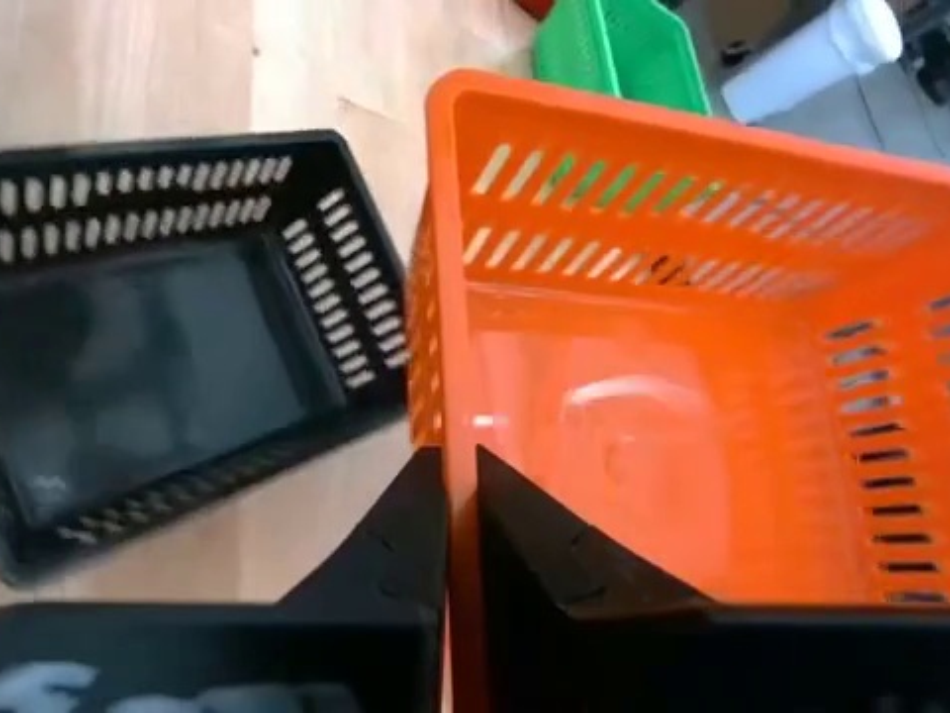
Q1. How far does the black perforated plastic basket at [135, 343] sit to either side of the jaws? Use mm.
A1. Something like 98 millimeters left.

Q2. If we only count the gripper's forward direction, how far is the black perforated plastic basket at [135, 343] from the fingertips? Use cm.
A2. Approximately 11.7 centimeters.

